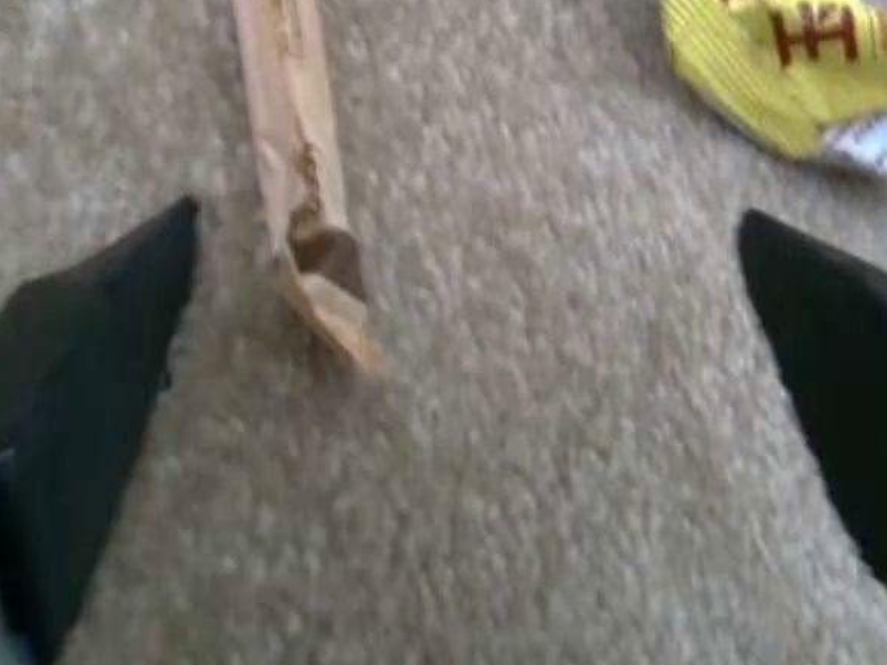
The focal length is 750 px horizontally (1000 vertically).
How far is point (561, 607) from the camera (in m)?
0.135
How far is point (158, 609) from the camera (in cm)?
10.9
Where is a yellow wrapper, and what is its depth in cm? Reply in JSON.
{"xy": [841, 58], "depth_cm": 20.2}
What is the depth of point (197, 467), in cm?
11.9
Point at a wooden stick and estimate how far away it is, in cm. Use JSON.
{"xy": [278, 26], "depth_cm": 14.9}
